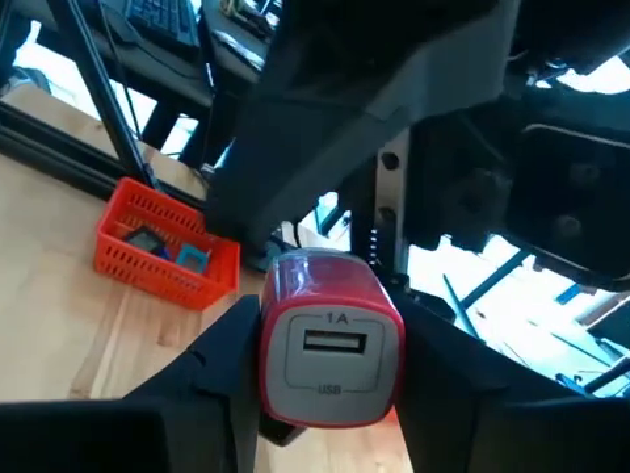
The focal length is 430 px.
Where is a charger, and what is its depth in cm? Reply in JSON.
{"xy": [334, 330], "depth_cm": 8.1}
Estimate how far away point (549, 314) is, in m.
4.126
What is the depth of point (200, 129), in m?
0.844
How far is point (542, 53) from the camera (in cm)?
16.4
